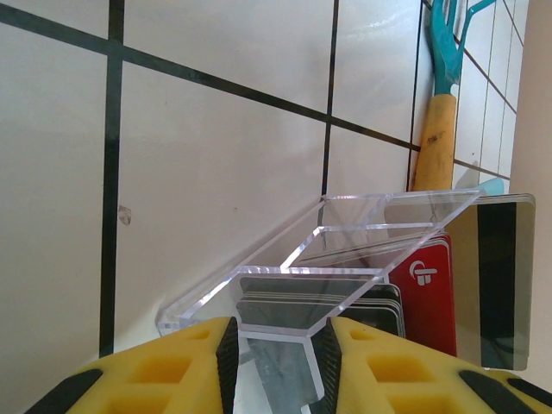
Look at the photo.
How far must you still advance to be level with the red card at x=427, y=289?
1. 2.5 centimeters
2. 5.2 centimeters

1. 2.5 centimeters

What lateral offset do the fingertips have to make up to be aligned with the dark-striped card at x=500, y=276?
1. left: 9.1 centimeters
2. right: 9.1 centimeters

2. right: 9.1 centimeters

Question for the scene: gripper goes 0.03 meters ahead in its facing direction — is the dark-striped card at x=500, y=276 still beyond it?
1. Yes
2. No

1. Yes

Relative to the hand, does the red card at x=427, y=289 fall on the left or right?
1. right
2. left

1. right

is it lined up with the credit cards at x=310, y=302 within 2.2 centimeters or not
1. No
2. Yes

2. Yes

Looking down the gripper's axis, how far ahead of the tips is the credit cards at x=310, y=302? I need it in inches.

0.4 inches.

